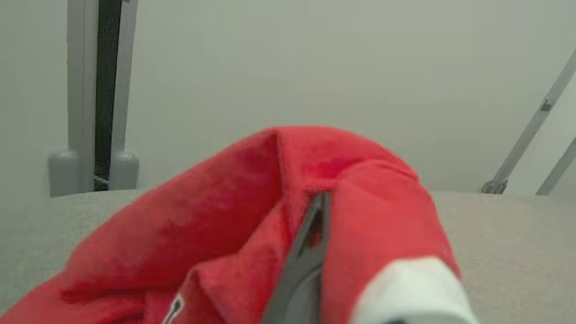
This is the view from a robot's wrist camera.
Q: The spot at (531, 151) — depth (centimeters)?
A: 95.4 centimeters
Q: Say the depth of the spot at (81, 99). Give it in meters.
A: 0.548 meters
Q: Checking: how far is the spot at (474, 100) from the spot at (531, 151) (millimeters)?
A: 261 millimeters
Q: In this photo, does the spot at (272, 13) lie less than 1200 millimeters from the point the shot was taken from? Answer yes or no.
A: Yes
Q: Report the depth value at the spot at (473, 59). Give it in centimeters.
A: 80.6 centimeters
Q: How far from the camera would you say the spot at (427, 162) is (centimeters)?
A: 96.5 centimeters
